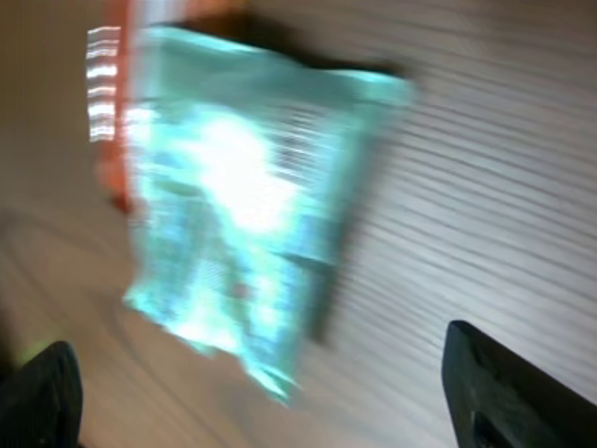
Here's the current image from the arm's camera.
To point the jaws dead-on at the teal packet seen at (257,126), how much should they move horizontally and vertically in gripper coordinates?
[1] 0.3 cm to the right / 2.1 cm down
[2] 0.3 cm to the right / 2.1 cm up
2

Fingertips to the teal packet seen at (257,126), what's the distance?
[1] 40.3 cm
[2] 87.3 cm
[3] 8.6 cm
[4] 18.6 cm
3

